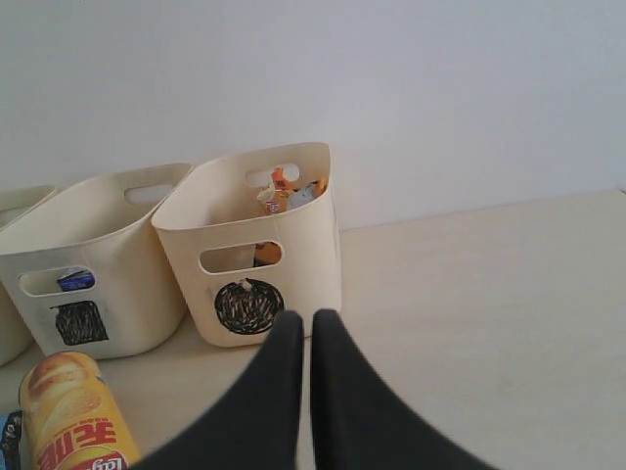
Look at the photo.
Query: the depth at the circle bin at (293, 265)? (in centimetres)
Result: 45.2
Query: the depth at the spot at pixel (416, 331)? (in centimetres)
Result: 47.1
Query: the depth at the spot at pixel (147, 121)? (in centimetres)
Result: 64.9
